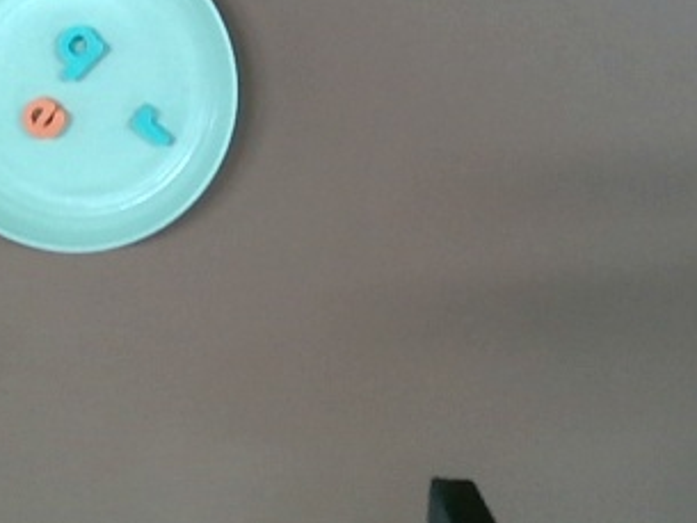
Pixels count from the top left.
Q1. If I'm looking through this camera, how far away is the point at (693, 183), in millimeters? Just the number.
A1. 579

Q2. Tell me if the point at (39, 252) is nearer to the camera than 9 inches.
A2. No

